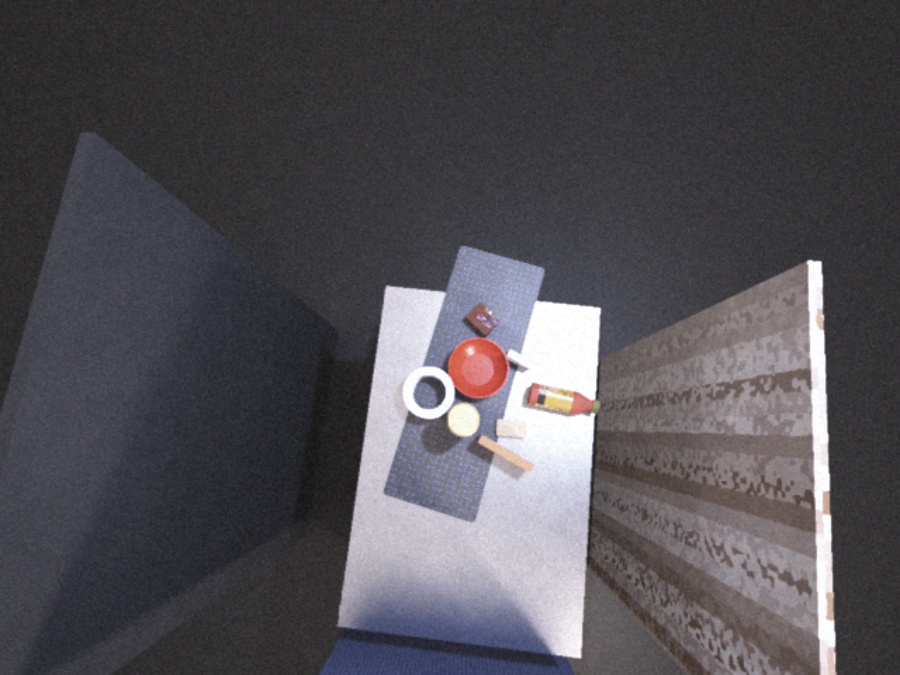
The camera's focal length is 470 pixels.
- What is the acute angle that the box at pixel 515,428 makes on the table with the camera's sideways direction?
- 5 deg
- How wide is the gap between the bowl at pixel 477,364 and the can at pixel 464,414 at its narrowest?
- 20 millimetres
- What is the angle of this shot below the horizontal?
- 79 deg
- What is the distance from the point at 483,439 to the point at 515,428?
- 89 millimetres
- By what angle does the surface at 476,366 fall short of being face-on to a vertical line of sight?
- 0 deg
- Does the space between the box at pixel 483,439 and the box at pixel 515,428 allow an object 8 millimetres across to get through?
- yes
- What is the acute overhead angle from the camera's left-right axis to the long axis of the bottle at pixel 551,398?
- 12 deg
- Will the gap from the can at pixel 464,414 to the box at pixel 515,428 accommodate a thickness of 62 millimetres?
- no
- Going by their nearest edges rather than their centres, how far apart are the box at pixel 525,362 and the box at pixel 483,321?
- 61 millimetres
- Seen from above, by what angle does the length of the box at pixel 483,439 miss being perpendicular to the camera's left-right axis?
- 56 deg
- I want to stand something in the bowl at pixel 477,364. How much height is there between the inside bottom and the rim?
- 31 millimetres
